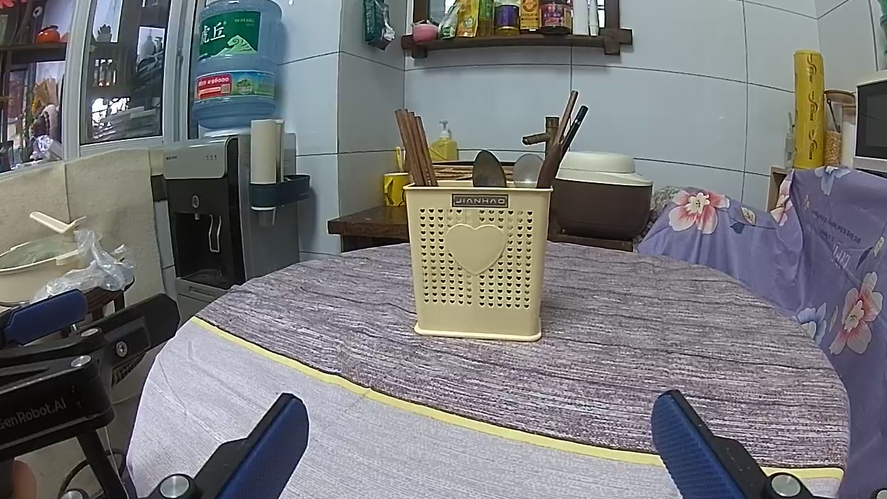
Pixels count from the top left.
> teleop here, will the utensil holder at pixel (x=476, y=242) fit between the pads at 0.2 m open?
Yes.
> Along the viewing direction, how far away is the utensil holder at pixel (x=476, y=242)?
It's about 0.409 m away.
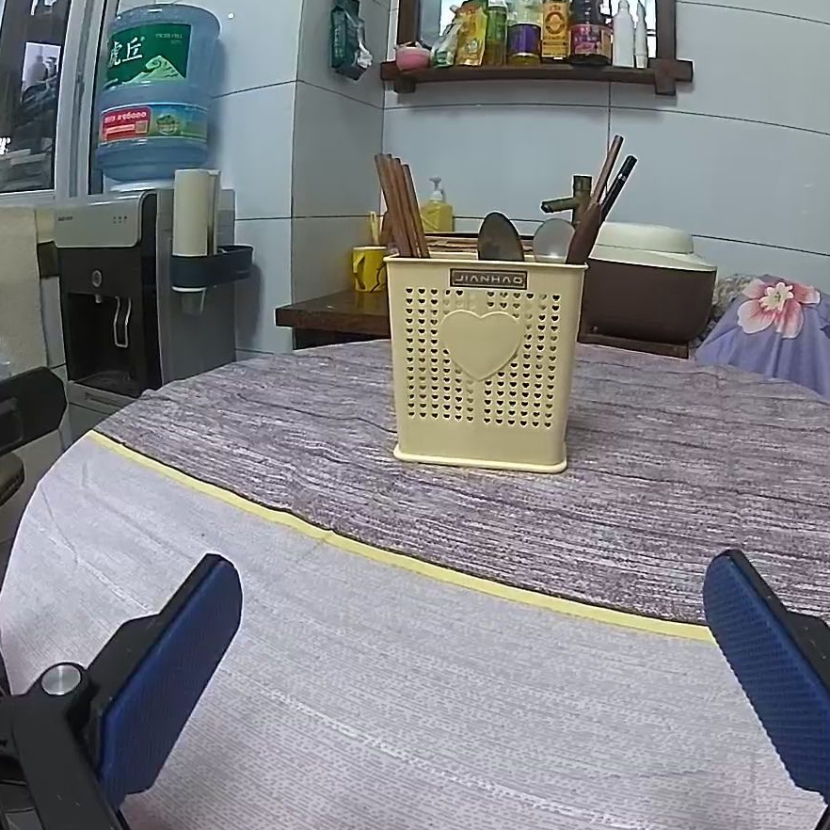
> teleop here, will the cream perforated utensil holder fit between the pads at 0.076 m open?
No.
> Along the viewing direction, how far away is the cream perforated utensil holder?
It's about 0.403 m away.
